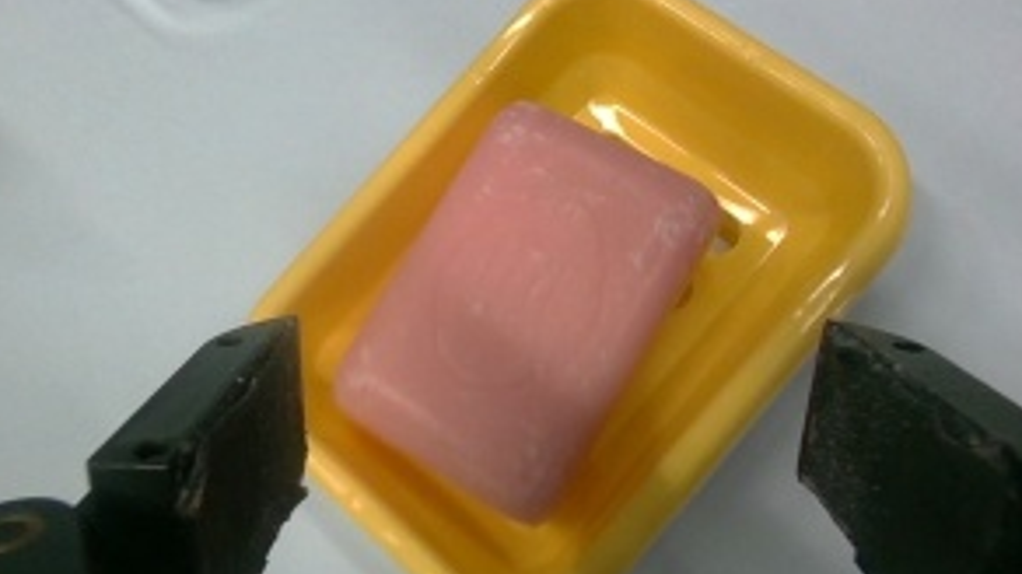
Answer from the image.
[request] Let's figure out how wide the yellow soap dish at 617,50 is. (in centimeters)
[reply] 12.7 centimeters
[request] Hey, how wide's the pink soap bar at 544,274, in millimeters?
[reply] It measures about 49 millimeters.
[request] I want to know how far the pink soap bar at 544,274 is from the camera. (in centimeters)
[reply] Its depth is about 14.8 centimeters.
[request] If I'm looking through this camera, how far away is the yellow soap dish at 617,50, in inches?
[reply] Its depth is about 7.0 inches.
